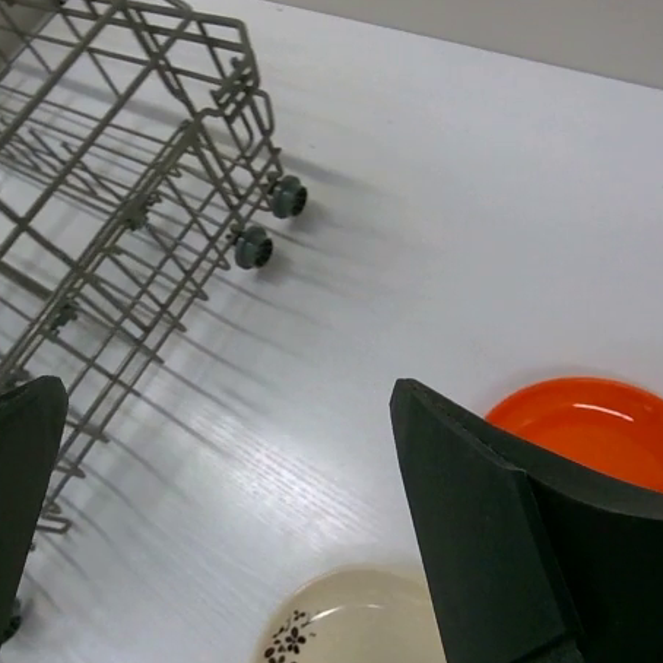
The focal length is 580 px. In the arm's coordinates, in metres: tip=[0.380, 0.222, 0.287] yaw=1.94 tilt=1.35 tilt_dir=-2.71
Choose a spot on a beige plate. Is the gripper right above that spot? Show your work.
Beige plate: pixel (362, 621)
Spot straight below the gripper: (353, 526)
Gap right in the picture ≈ 0.002 m
Gap up in the picture ≈ -0.056 m
Picture right, in the arm's axes = (cos(yaw), sin(yaw)) = (cos(1.94), sin(1.94)) = (-0.361, 0.933)
Picture up, in the arm's axes = (-sin(yaw), cos(yaw)) = (-0.933, -0.361)
Move = gap right * picture right + gap up * picture up = 0.002 * (-0.361, 0.933) + (-0.056) * (-0.933, -0.361) = (0.052, 0.022) m
New position = tip + move = (0.380, 0.222) + (0.052, 0.022) = (0.432, 0.244) m
Distance to move = sqrt(0.052^2 + 0.022^2) = 0.056 m
Lined up (within 0.02 m)? 0.056 >= 0.02, so no
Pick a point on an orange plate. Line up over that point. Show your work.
Orange plate: pixel (619, 431)
Spot straight below the gripper: (353, 526)
Gap right in the picture ≈ 0.169 m
Gap up in the picture ≈ 0.048 m
Picture right, in the arm's axes = (cos(yaw), sin(yaw)) = (cos(1.94), sin(1.94)) = (-0.361, 0.933)
Picture up, in the arm's axes = (-sin(yaw), cos(yaw)) = (-0.933, -0.361)
Move = gap right * picture right + gap up * picture up = 0.169 * (-0.361, 0.933) + 0.048 * (-0.933, -0.361) = (-0.106, 0.140) m
New position = tip + move = (0.380, 0.222) + (-0.106, 0.140) = (0.274, 0.362) m
Distance to move = sqrt((-0.106)^2 + 0.140^2) = 0.176 m
Already lined up (within 0.02 m)? 0.176 >= 0.02, so no
